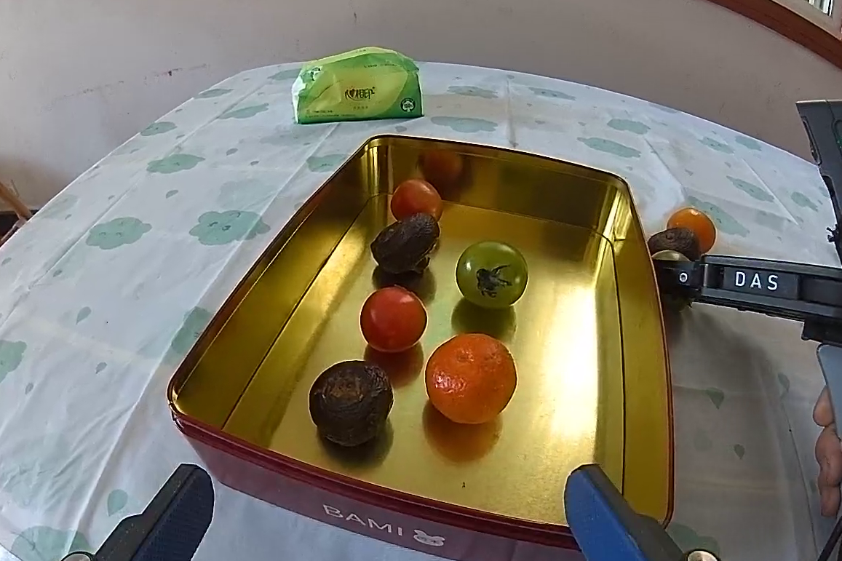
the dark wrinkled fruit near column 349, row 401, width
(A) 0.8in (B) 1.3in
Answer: (B) 1.3in
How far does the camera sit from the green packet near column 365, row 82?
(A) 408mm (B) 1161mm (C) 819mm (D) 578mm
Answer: (A) 408mm
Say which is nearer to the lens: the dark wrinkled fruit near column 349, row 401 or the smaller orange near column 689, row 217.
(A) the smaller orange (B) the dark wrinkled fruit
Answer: (B) the dark wrinkled fruit
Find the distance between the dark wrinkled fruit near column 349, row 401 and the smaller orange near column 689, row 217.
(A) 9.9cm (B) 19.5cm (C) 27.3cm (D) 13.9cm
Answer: (C) 27.3cm
